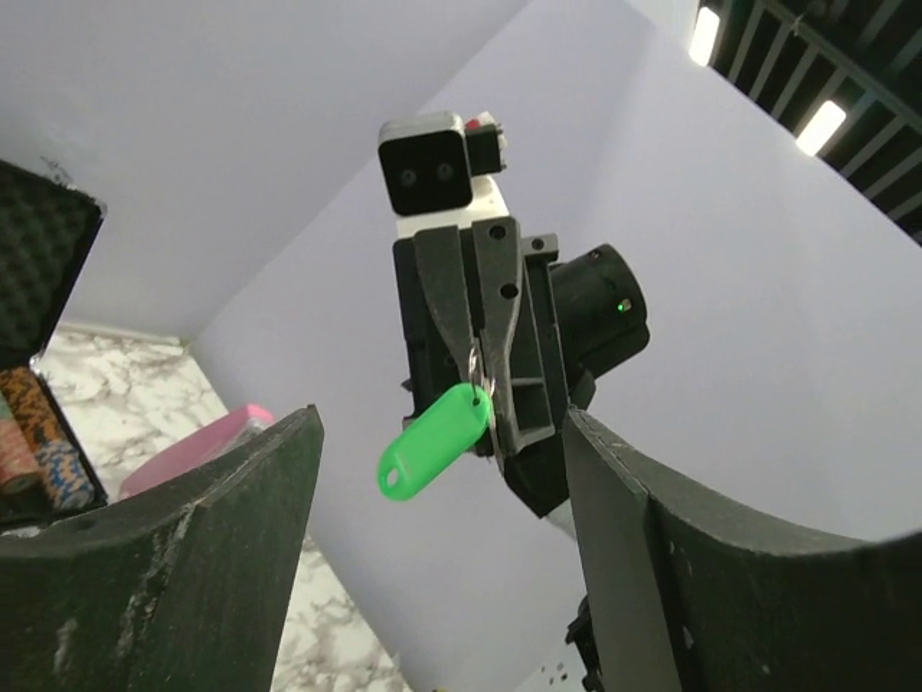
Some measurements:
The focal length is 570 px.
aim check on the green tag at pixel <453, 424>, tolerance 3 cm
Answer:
yes
